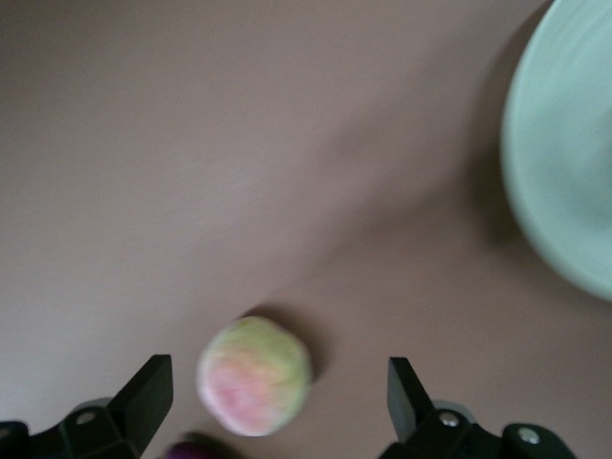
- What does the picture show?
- A blurry, peach-like object lies on a plain surface between two black gripper fingers, with part of a pale green dish at the right and a dark purple object at the bottom edge.
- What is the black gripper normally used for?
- It is used to grasp and pick up objects.
- How far into the scene is the peach at column 254, row 375, counting from the camera?
- 23.8 centimeters
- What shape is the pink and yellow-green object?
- Roughly round
- Straight-line distance, the peach at column 254, row 375 to point column 479, row 173?
- 19.9 centimeters
